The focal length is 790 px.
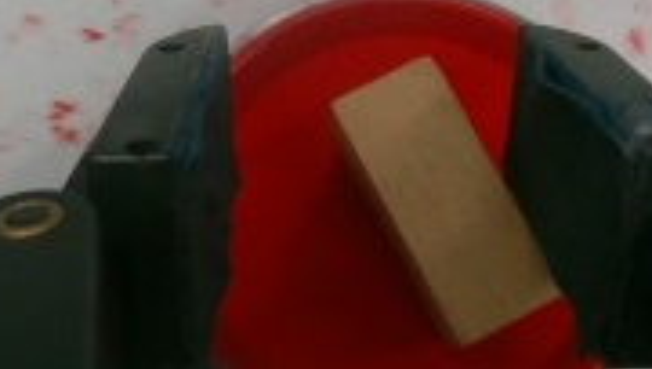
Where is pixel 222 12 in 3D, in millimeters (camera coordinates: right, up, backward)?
(-19, 32, -145)

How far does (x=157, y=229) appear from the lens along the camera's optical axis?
8.0cm

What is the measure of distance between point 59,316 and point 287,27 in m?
0.074

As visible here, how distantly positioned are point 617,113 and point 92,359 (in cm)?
5.8

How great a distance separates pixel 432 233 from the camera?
0.339 ft

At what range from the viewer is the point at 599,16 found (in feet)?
0.474

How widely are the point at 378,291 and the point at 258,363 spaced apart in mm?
21

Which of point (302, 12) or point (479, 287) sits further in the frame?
point (302, 12)

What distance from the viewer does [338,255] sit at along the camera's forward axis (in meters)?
0.123

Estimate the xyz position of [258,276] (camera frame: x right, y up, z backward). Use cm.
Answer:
(-1.0, -1.4, -12.2)

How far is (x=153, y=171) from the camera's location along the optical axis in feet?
0.256

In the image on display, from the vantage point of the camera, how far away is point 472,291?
10.2 cm

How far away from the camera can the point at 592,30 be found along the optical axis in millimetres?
144

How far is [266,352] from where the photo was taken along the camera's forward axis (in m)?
0.120

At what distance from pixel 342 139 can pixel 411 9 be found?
1.09 inches

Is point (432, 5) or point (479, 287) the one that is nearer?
point (479, 287)

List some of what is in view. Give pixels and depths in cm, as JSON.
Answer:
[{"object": "small wooden block", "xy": [440, 200], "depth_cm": 10.4}]
